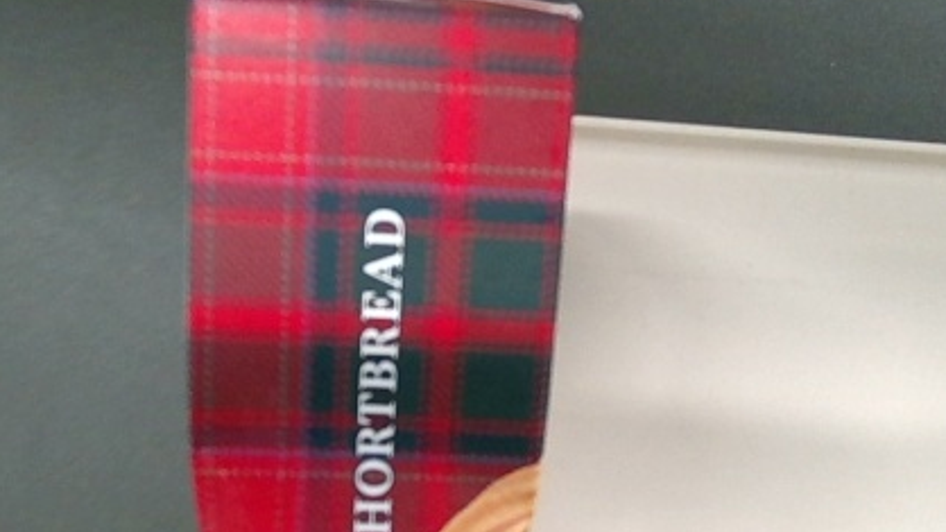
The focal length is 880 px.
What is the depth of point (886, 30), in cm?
29.6
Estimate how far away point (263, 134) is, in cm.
9.2
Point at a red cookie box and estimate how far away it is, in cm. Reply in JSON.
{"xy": [376, 397], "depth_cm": 9.8}
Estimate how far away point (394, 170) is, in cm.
9.4
